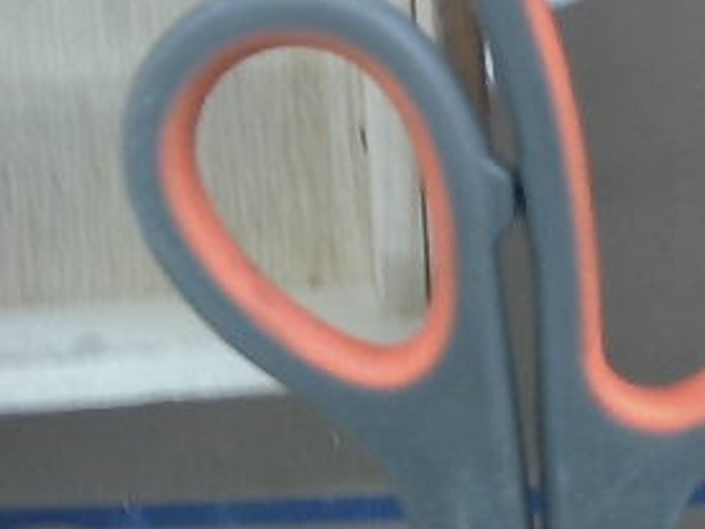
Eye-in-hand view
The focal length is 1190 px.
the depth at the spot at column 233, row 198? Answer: Roughly 28.9 centimeters.
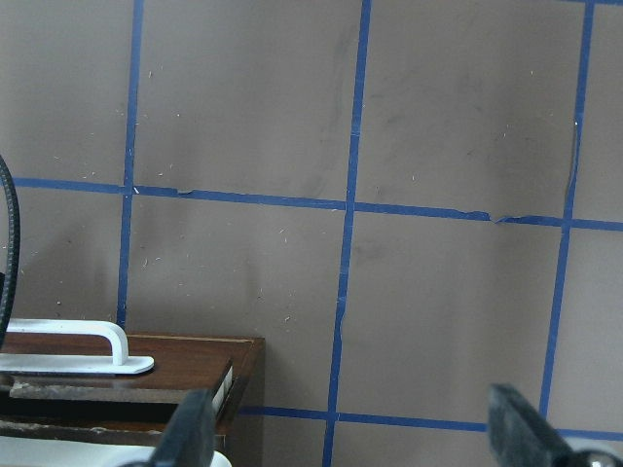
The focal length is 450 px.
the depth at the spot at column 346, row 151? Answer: Roughly 49.2 centimeters.
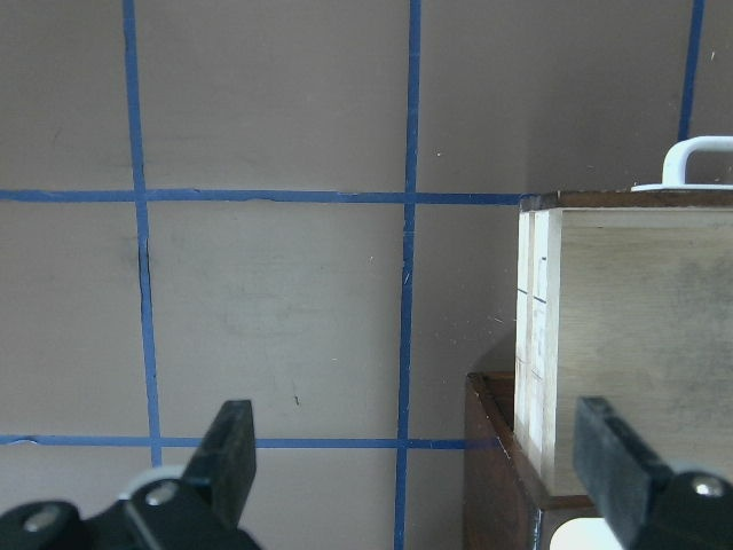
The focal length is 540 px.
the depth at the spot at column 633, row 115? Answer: Roughly 46.7 centimeters.
